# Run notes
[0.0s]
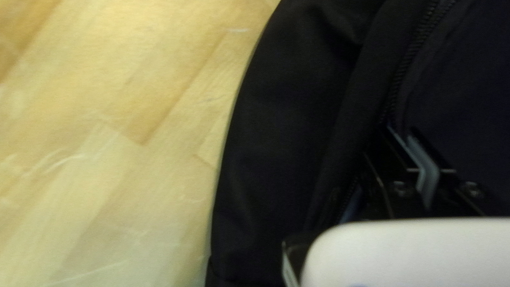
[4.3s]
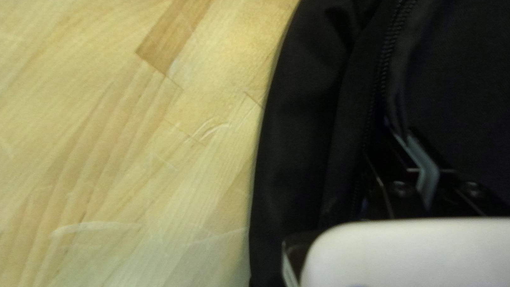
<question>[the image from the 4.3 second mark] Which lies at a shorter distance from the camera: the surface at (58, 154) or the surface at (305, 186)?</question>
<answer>surface at (58, 154)</answer>
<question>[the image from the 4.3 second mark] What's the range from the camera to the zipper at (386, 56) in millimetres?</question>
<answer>159</answer>
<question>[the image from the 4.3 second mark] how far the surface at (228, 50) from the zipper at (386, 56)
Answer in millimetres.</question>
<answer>79</answer>
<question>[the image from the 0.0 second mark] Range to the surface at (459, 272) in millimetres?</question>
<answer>71</answer>
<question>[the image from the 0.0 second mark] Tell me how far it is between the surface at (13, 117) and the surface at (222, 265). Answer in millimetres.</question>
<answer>141</answer>
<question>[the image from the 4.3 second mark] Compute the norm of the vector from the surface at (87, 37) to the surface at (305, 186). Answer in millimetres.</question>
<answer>133</answer>
